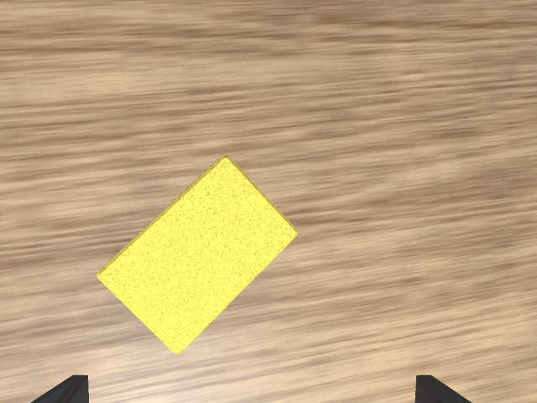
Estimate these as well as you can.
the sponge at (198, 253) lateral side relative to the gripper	left
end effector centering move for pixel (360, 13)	right 75 millimeters and up 149 millimeters
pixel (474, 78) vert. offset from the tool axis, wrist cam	up 106 millimeters
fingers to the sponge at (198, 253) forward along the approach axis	172 millimeters
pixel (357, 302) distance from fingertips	233 millimeters
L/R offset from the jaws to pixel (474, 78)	right 163 millimeters
